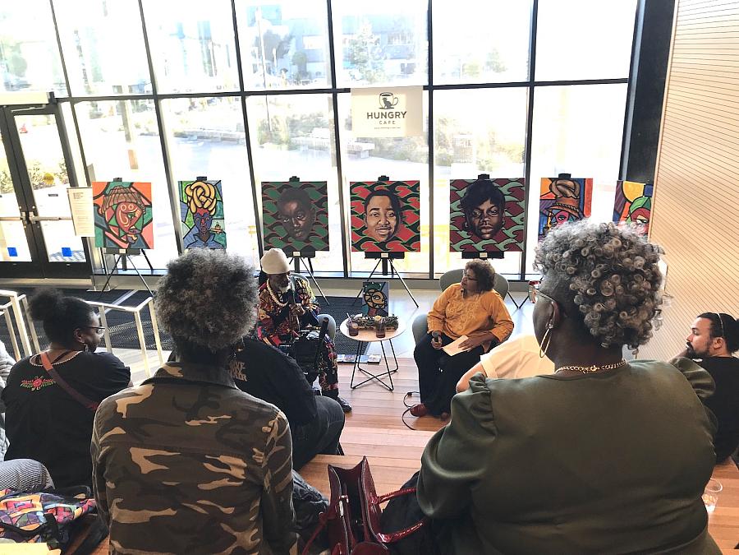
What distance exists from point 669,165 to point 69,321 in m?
3.95

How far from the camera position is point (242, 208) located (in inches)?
258

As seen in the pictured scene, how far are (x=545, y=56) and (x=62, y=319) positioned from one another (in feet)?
16.6

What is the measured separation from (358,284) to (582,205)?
268cm

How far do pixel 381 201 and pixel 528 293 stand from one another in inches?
79.0

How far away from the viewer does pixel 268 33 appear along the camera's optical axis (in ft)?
19.2

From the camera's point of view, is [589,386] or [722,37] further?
[722,37]

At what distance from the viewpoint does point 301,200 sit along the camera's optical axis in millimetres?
5883

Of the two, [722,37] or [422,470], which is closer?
[422,470]

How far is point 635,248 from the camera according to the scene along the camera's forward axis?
3.84 feet

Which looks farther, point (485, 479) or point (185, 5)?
point (185, 5)

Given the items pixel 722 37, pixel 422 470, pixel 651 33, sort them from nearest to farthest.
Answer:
pixel 422 470
pixel 722 37
pixel 651 33

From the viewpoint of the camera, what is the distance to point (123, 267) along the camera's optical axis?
23.0ft

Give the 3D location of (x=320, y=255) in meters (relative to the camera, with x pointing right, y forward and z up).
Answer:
(-0.60, 6.64, 0.27)

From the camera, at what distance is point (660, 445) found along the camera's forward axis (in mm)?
1095

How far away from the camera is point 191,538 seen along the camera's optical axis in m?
1.34

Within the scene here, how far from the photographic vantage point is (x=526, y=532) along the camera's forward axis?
1.14m

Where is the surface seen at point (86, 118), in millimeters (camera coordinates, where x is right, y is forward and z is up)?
(-3366, 6406, 1886)

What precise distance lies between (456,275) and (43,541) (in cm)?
346

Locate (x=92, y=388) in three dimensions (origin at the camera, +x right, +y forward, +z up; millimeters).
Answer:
(-1132, 2199, -453)

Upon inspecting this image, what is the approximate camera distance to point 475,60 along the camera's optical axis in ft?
18.5

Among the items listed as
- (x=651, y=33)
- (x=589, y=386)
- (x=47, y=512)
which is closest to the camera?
(x=589, y=386)

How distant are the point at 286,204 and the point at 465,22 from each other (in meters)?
2.66
